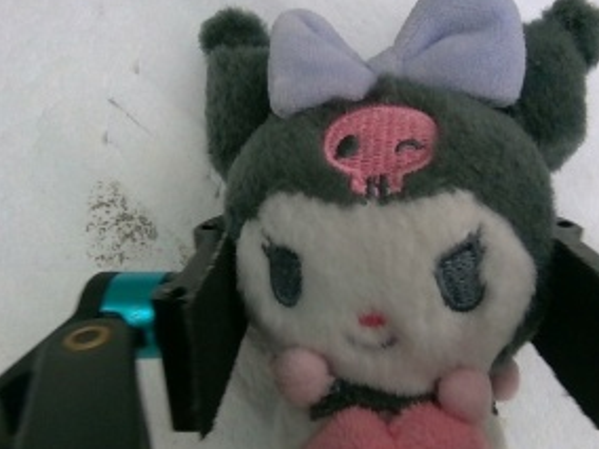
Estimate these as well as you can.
Of the spot at pixel (524,287) and the spot at pixel (11,300), is the latter farther from the camera?
yes
Is it the case that the spot at pixel (456,359) lies farther from the camera than the spot at pixel (218,135)?
no
is the spot at pixel (13,66) closer than 200 mm to the camera
yes
The spot at pixel (357,79) vs the spot at pixel (98,127), which is nearer the lens?
the spot at pixel (357,79)
What's the 3D distance the spot at pixel (11,300) to the spot at pixel (357,79)? No need to be exact.
106 mm
I need the actual distance from the spot at pixel (98,127) to the spot at pixel (218,135), not the on-screen one. No need to be exact.
47 mm
Based on this photo, what's the distance between the spot at pixel (456,359) and the spot at pixel (524,287)? No need to be exact.
15 mm
